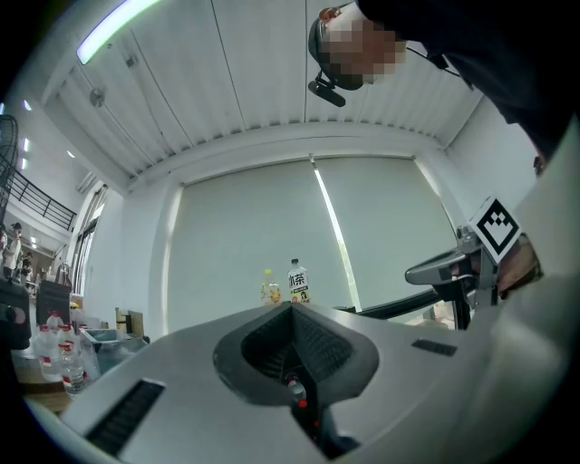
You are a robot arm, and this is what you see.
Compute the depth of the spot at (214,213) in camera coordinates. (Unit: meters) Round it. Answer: about 1.5 m
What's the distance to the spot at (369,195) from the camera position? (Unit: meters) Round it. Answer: about 1.5 m
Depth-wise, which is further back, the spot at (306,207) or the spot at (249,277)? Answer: the spot at (306,207)
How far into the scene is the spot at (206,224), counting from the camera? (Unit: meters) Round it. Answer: about 1.4 m
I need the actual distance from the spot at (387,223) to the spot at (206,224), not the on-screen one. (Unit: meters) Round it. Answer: about 2.0 m
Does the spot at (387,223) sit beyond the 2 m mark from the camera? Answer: no
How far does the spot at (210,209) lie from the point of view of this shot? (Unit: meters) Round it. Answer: about 1.5 m
